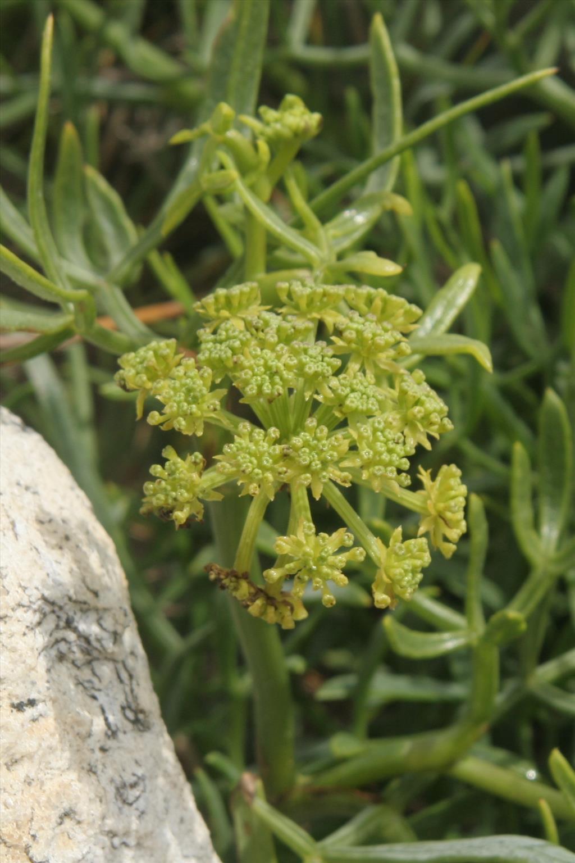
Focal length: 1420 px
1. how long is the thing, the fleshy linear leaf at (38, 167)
around 43 millimeters
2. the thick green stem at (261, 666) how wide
around 6 millimeters
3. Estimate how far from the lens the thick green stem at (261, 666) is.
around 249 millimeters
